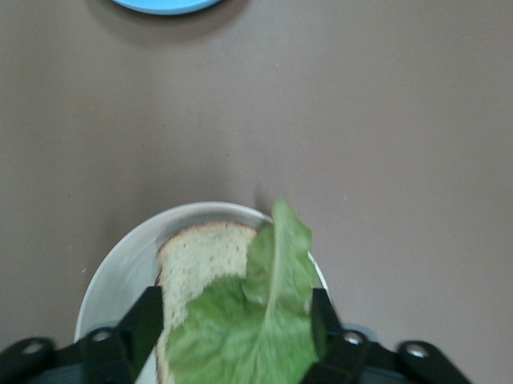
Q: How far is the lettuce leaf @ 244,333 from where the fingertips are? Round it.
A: 0.06 meters
